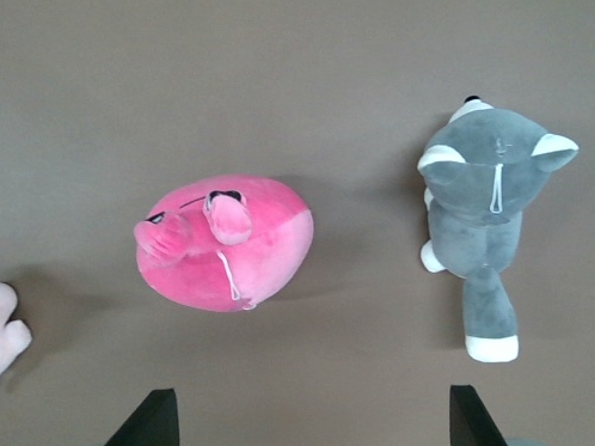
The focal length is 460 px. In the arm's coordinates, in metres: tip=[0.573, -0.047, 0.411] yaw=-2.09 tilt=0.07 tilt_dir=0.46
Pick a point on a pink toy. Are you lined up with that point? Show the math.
Pink toy: at (226, 239)
Going straight down, the gripper lands at: (353, 249)
Error right in the picture ≈ -0.101 m
Error up in the picture ≈ 0.032 m
Picture right, in the arm's axes = (cos(yaw), sin(yaw)) = (cos(-2.09), sin(-2.09)) = (-0.496, -0.868)
Picture up, in the arm's axes = (-sin(yaw), cos(yaw)) = (0.868, -0.496)
Move = error right × picture right + error up × picture up = -0.101 × (-0.496, -0.868) + 0.032 × (0.868, -0.496) = (0.078, 0.072) m
Goal = tip + move = (0.573, -0.047) + (0.078, 0.072) = (0.651, 0.025) m
Distance to move = √(0.078² + 0.072²) = 0.106 m
Lined up (within 0.02 m)? 0.106 ≥ 0.02, so no
